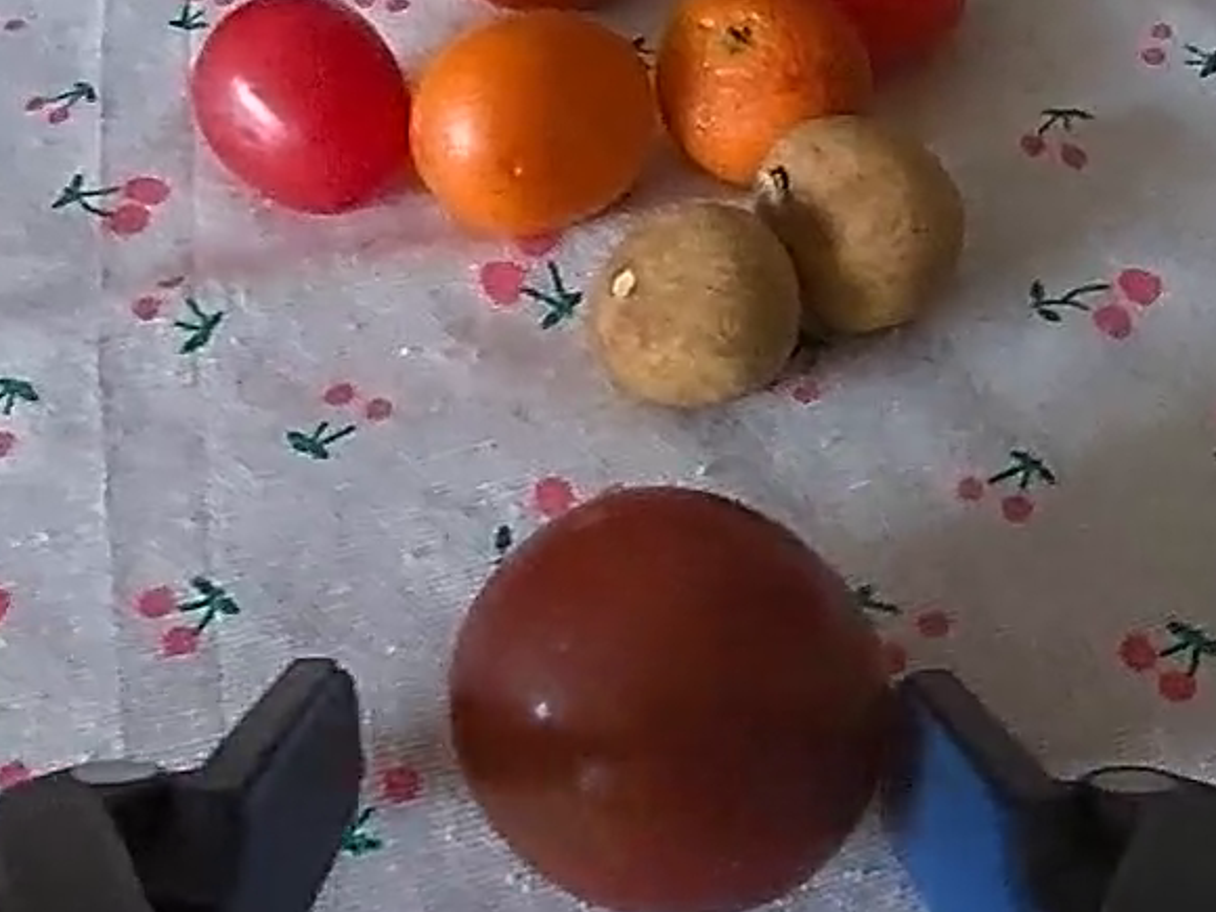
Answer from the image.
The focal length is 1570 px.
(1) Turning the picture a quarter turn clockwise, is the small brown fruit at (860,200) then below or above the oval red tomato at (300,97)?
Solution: Below
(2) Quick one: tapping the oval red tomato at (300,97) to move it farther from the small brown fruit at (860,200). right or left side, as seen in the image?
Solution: Right
